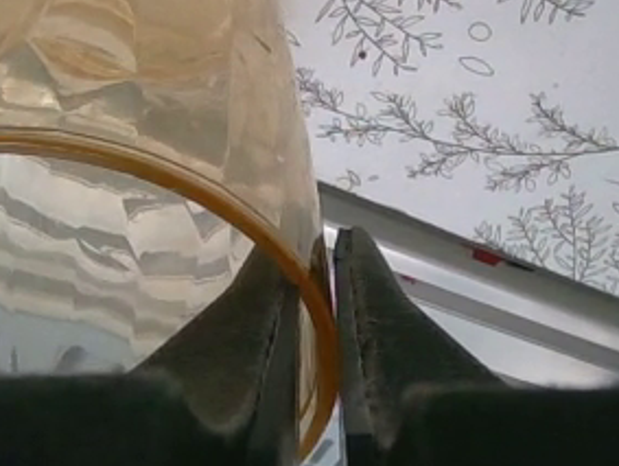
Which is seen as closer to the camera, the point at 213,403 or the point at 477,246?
the point at 213,403

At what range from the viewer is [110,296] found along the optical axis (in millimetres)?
164

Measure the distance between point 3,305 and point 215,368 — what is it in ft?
0.27

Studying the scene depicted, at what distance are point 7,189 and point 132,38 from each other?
5.1cm

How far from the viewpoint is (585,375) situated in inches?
13.33

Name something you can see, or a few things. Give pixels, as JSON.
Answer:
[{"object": "tall amber glass", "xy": [71, 114]}]

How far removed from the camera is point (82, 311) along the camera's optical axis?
0.16 m

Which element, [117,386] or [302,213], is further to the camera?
[302,213]

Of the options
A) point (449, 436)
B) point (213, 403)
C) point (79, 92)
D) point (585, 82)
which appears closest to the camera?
point (449, 436)

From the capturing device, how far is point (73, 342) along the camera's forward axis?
0.16m

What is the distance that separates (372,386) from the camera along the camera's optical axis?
8.0cm

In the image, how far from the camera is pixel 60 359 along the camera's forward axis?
0.16 metres

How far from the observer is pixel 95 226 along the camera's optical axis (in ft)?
0.56

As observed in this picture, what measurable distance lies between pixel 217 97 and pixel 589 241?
0.20m

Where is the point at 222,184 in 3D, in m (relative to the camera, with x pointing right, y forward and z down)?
(-0.011, 0.109, -0.006)

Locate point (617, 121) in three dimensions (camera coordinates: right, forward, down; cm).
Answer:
(9.5, 26.0, -3.4)

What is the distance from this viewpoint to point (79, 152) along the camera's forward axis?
0.10 meters

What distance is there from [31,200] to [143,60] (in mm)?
54
